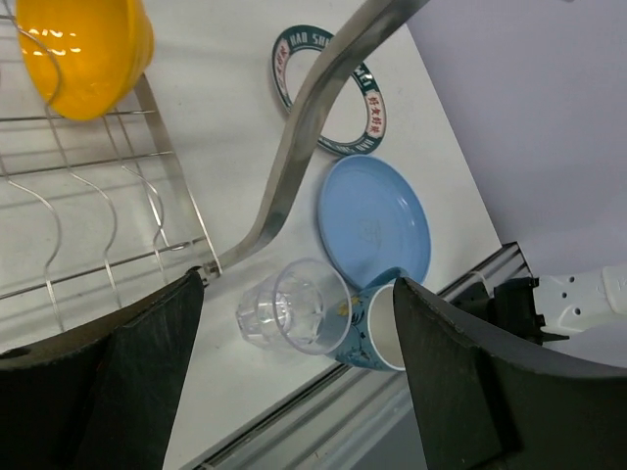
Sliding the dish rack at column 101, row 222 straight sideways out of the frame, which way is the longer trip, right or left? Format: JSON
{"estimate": "right"}
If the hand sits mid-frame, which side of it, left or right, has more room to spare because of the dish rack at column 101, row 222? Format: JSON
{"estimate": "right"}
